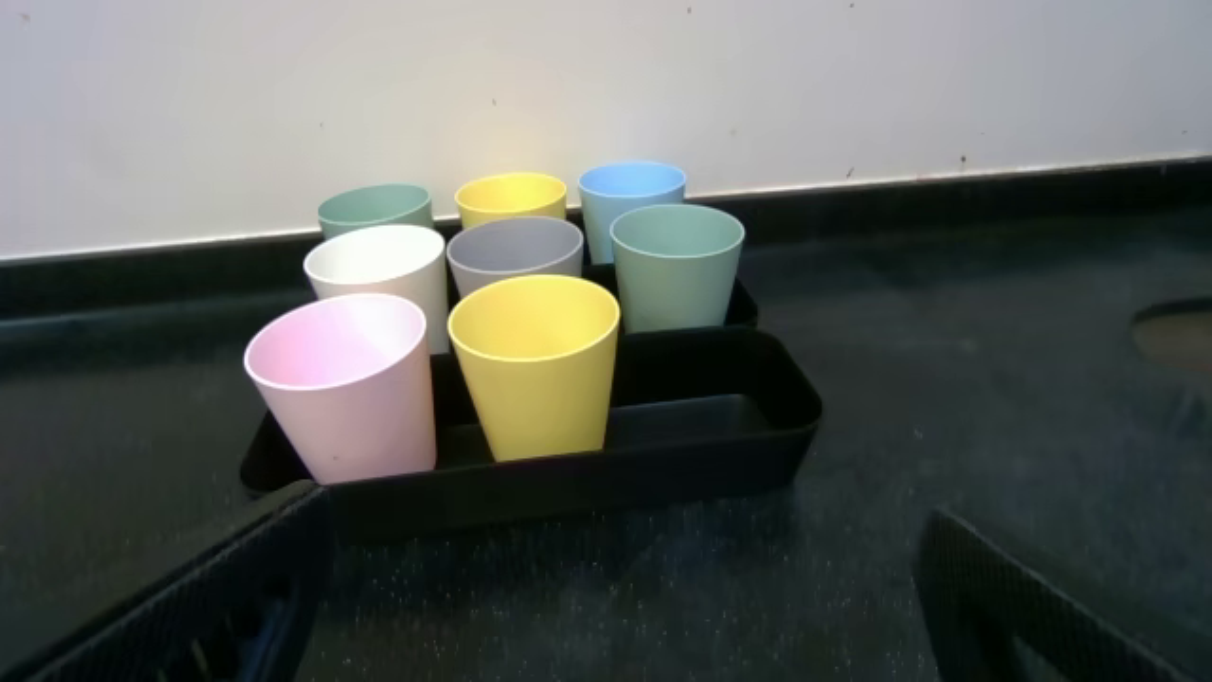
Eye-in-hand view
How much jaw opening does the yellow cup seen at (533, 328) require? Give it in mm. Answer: 63
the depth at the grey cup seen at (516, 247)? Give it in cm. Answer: 36.9
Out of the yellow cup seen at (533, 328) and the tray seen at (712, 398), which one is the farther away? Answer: tray
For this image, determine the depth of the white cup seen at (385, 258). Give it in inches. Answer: 13.9
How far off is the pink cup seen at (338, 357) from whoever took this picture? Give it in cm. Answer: 29.4
